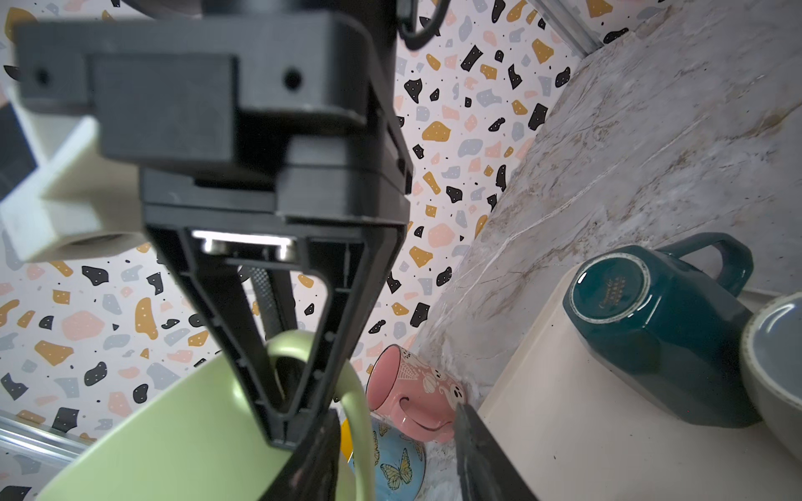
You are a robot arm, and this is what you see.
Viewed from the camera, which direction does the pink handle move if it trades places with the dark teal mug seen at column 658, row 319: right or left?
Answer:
right
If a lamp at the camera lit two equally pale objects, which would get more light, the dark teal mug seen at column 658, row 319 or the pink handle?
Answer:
the dark teal mug
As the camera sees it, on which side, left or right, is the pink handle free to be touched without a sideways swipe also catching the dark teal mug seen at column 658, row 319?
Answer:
left
